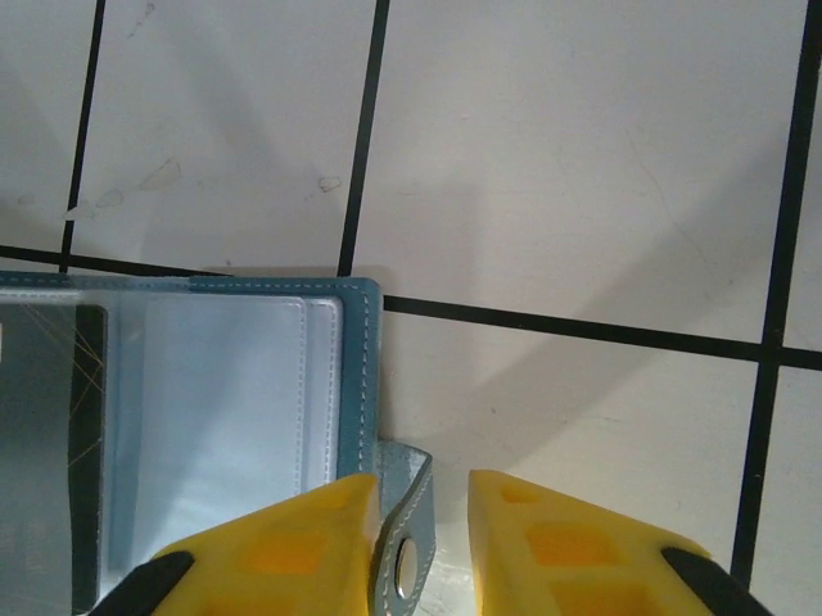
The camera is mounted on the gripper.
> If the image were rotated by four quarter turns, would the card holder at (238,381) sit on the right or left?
Left
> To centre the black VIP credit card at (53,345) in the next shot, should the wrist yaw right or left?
Left
